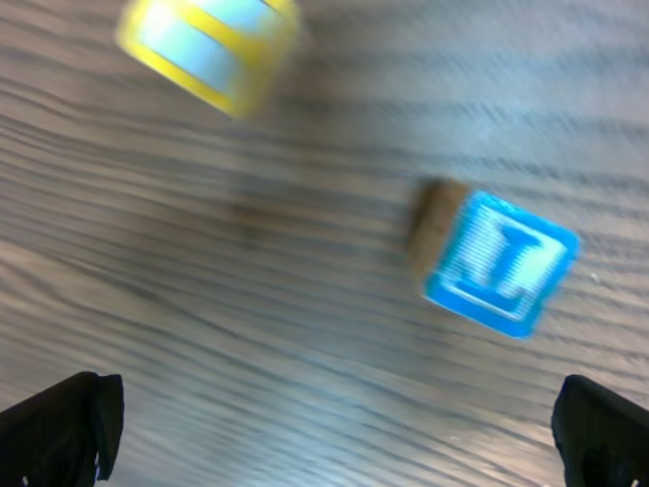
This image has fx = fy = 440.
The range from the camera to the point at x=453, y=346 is 14 cm.
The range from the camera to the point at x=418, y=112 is 13 cm.
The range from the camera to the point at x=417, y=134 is 13 cm.
